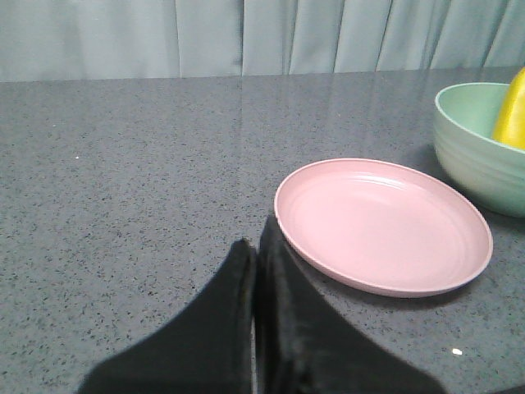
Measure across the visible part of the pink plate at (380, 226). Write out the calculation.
Real span ≈ 19.0 cm
Opposite edges: (275, 195), (488, 260)
Span in the image = √((488 - 275)² + (260 - 195)²) = 223 px
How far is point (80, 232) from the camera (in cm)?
37.7
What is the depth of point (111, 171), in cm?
47.0
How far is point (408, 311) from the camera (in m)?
0.318
